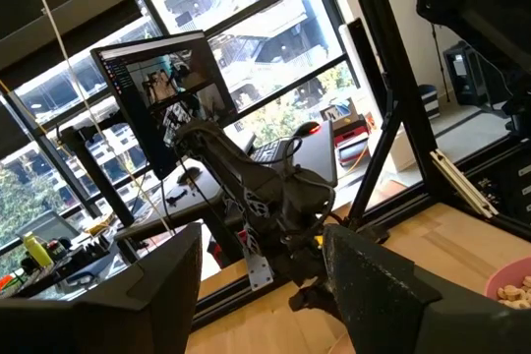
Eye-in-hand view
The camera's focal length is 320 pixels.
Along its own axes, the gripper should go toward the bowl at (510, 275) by 0.328 m right and 0.185 m down.
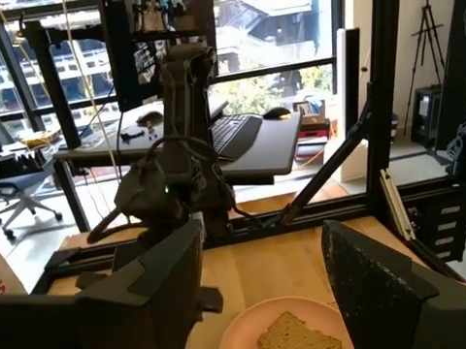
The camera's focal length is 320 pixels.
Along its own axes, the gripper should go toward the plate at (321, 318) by 0.119 m right and 0.295 m down.
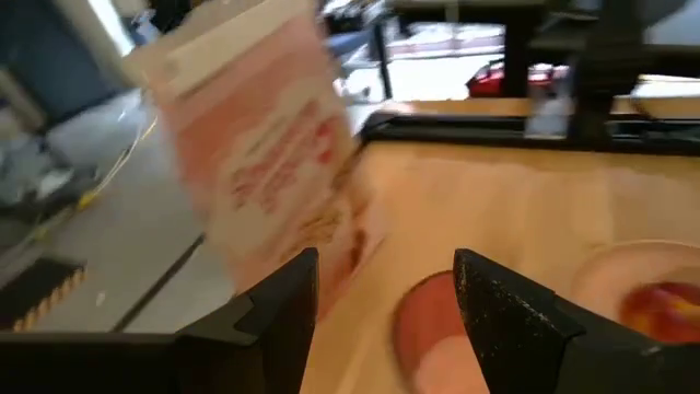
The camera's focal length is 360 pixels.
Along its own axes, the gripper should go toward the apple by 0.270 m right and 0.148 m down.
